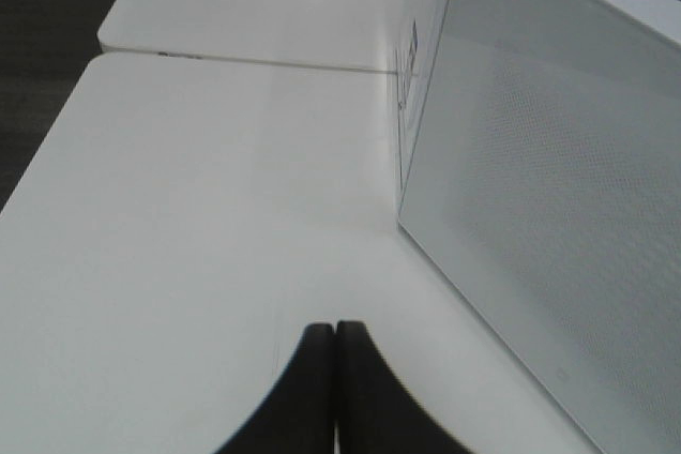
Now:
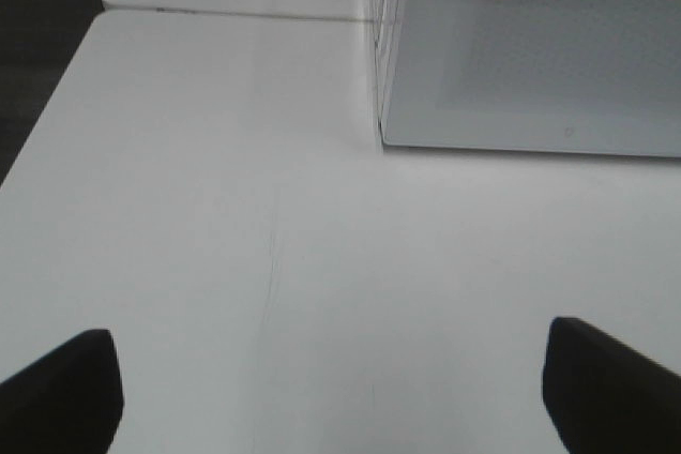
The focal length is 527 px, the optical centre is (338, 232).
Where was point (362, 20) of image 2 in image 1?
[384, 72]
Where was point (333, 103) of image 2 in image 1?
[351, 172]
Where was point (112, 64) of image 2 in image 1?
[105, 118]
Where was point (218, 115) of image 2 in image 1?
[221, 184]
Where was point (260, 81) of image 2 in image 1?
[269, 143]
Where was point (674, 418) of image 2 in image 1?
on the gripper
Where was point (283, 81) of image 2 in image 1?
[295, 144]
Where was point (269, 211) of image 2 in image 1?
[273, 312]
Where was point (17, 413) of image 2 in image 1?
on the gripper
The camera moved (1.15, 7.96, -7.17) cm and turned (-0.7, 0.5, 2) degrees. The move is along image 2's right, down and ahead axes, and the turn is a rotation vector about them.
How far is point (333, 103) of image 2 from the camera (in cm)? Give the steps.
In image 1: (351, 172)
Lens distortion: small
With the camera's turn undone = (351, 172) rotated by (0.7, -0.5, -2) degrees = (344, 165)
Parallax in y = 165 − 103 = 62 px
Pixels from centre = 165 − 232 = -67 px
Depth = (focal length × move down − pixels from centre × move ahead) ÷ parallax = (527 × 7.96 − (-67) × (-7.17)) ÷ 62 = (4194.92 − 480.39) ÷ 62 = 3714.53 ÷ 62 = 59.9 cm
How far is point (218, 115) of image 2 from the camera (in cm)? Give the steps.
In image 1: (221, 184)
Lens distortion: small
With the camera's turn undone = (221, 184) rotated by (0.7, -0.5, -2) degrees = (214, 182)
Parallax in y = 182 − 115 = 67 px
Pixels from centre = 182 − 232 = -50 px
Depth = (focal length × move down − pixels from centre × move ahead) ÷ parallax = (527 × 7.96 − (-50) × (-7.17)) ÷ 67 = (4194.92 − 358.5) ÷ 67 = 3836.42 ÷ 67 = 57.3 cm
